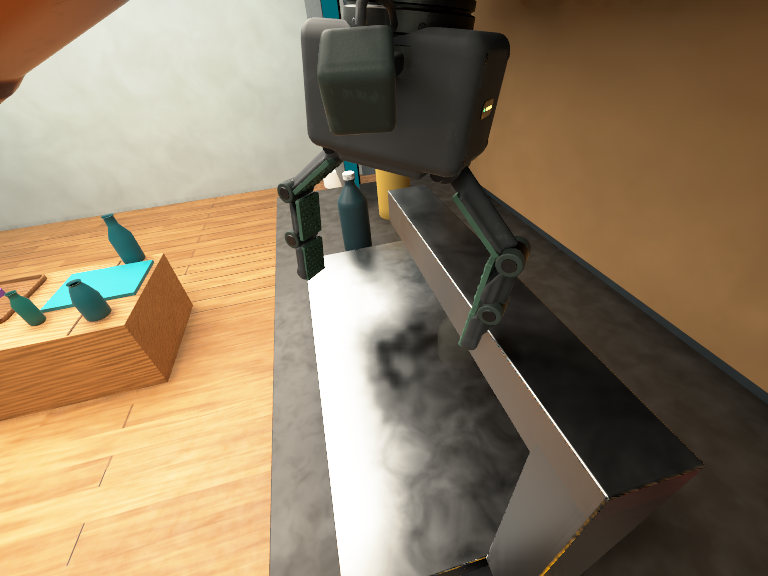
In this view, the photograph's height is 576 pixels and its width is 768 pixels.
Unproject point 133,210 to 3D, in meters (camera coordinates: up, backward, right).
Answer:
(0.926, -3.952, -2.994)

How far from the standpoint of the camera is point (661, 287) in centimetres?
63.3

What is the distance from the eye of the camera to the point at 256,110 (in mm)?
3670

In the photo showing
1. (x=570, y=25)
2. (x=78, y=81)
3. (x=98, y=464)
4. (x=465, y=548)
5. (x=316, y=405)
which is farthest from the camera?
(x=78, y=81)

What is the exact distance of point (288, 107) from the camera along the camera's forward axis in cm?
372.7

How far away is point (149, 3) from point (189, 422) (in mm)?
3696

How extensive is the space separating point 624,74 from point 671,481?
2.408ft

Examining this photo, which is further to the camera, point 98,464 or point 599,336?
point 98,464

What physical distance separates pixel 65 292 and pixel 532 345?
2.44m

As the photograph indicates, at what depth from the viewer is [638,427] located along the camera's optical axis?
189 millimetres

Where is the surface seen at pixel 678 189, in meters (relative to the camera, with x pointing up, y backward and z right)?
(0.169, -0.568, 0.506)

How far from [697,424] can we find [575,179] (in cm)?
54.2

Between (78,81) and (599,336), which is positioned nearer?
(599,336)

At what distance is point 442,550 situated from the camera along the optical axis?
0.40m

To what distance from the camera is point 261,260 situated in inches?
111.73

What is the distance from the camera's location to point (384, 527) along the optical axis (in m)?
0.42

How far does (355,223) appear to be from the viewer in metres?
0.98

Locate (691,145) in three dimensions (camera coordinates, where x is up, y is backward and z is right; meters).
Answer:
(0.231, -0.535, 0.498)

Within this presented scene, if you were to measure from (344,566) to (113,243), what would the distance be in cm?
225.0

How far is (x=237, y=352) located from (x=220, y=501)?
0.84 metres

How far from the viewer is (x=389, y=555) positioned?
399mm

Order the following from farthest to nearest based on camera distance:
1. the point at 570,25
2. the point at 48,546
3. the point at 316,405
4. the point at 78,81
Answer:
the point at 78,81
the point at 48,546
the point at 570,25
the point at 316,405
